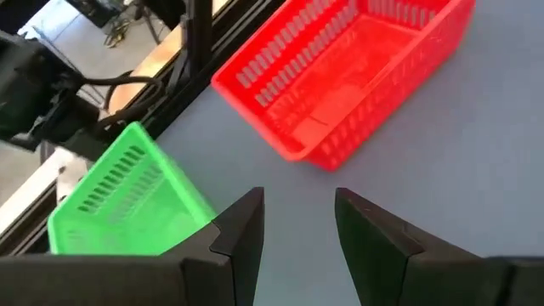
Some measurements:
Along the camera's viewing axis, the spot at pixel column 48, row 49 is 23.9 centimetres out.
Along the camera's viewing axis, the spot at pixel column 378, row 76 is 15.2 centimetres out.
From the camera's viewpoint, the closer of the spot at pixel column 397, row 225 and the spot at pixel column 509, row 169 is the spot at pixel column 397, row 225.
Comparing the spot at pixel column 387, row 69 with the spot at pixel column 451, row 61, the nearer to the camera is the spot at pixel column 387, row 69.
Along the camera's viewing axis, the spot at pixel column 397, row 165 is 17.8 centimetres out.
